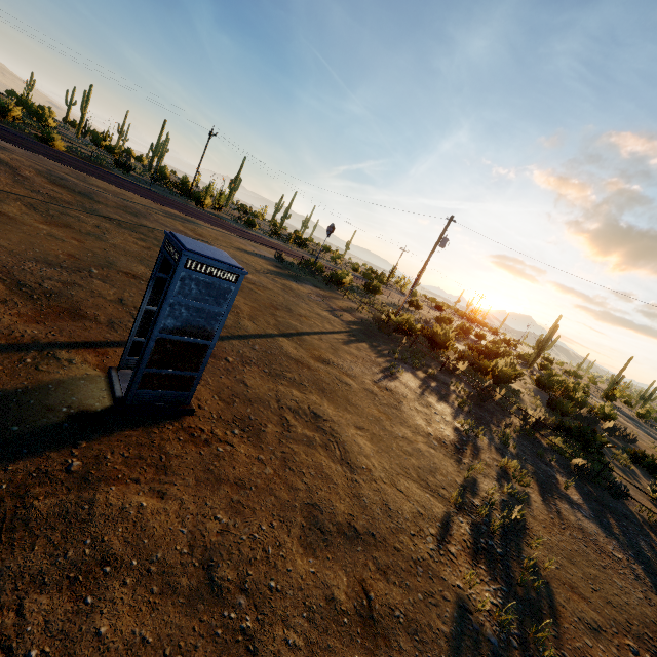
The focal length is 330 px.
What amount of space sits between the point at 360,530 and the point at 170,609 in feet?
9.39

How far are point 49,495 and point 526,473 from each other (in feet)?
39.5

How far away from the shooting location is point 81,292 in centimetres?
785

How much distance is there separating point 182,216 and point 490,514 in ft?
86.9

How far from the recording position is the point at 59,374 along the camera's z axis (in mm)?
5160

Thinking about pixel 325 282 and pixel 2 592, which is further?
pixel 325 282

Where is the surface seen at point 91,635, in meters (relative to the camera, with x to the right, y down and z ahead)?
(-1.94, 2.52, 2.69)

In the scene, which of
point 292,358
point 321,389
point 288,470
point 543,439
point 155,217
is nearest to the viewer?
point 288,470

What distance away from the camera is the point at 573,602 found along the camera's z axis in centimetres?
592

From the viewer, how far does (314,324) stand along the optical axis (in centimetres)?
1491

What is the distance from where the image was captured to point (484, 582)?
5.32 m

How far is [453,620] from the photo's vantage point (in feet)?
14.5

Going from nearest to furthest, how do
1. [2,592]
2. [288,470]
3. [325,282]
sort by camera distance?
[2,592], [288,470], [325,282]

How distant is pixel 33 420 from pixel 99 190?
65.9ft

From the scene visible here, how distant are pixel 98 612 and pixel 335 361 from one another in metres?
9.18

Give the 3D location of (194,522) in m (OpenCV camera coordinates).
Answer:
(-1.62, 2.34, 3.97)

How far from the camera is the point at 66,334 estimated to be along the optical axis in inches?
243

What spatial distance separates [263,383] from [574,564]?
25.9ft

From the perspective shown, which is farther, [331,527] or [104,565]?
[331,527]

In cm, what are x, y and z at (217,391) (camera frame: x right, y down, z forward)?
(-228, 129, 673)

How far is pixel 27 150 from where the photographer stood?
1947 cm

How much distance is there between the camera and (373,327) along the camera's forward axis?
2062cm

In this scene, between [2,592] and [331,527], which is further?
[331,527]
